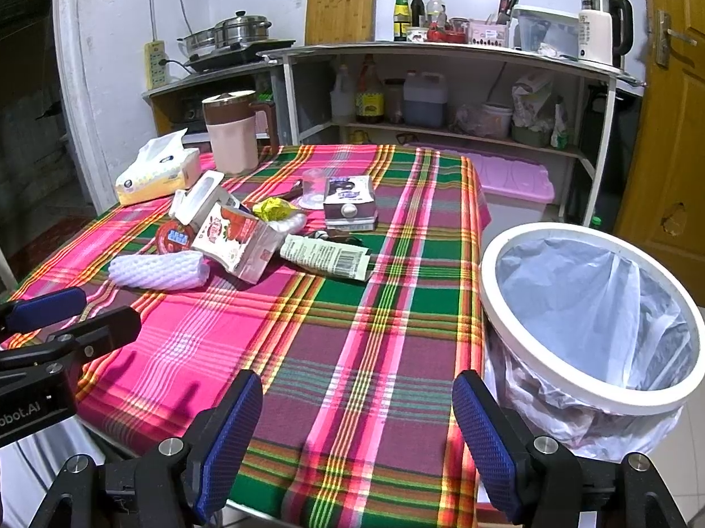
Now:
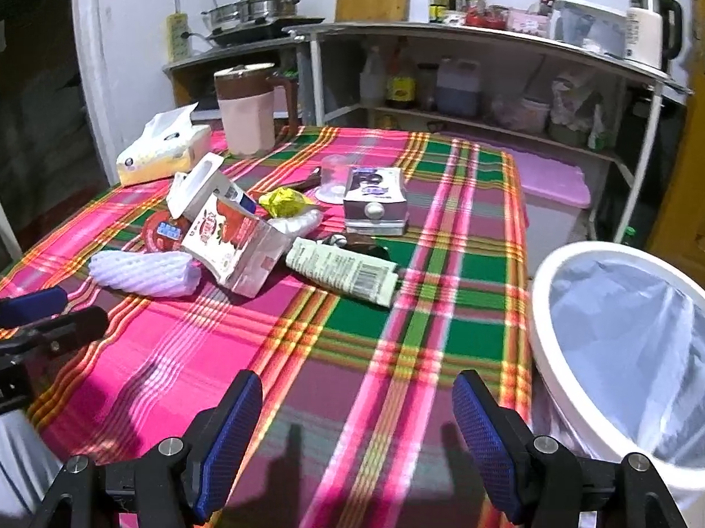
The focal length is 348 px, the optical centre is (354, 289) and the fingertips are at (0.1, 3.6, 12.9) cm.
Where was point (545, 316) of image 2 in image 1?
[493, 281]
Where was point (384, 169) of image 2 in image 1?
[355, 177]
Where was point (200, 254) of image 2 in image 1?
[209, 251]
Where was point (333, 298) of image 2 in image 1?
[320, 279]
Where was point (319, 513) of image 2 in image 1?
[320, 431]
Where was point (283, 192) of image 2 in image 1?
[273, 201]
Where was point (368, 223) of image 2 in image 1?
[345, 221]
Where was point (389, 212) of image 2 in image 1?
[361, 211]
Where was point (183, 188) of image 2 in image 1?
[187, 201]
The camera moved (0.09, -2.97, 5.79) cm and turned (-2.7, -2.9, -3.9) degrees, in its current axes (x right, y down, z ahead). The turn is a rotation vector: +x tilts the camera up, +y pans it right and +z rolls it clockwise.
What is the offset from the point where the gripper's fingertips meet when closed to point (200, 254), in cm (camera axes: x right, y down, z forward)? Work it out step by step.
In image 1: (209, 251)
Lens distortion: small
Corrected for the turn = (209, 251) rotated by (2.7, 2.9, 3.9) degrees = (232, 226)
Disparity in x = 232 − 200 = 32 px
Pixels from centre = 232 − 354 = -122 px
Depth = (focal length × move right − pixels from centre × move ahead) / disparity = (348 × 0.09 − (-122) × 5.79) / 32 = (31.32 − (-706.38)) / 32 = 737.7 / 32 = 23.1 cm
Right of the camera ≈ -11.0 cm
Down from the camera ≈ -2.5 cm
From the fingertips = (right, down, depth) − fingertips = (-11.0, -2.5, 23.1) − (0.1, 3.6, 12.9) = (-11.1, -6.1, 10.2) cm
Between the fingers? no
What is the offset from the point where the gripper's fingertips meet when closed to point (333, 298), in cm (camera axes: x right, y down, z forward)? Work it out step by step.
In image 1: (320, 279)
Lens distortion: small
Corrected for the turn = (320, 279) rotated by (2.7, 2.9, 3.9) degrees = (339, 261)
Disparity in y = 261 − 298 = -37 px
Pixels from centre = 261 − 289 = -28 px
Depth = (focal length × move down − pixels from centre × move ahead) / disparity = (348 × (-2.97) − (-28) × 5.79) / (-37) = (-1033.56 − (-162.12)) / (-37) = -871.44 / (-37) = 23.6 cm
Right of the camera = (x − centre x) × depth / focal length = (333 − 354) × 23.6 / 348 = -1.4 cm
Down from the camera = (y − centre y) × depth / focal length = (298 − 289) × 23.6 / 348 = 0.6 cm
From the fingertips = (right, down, depth) − fingertips = (-1.4, 0.6, 23.6) − (0.1, 3.6, 12.9) = (-1.5, -3.0, 10.7) cm
Between the fingers? no
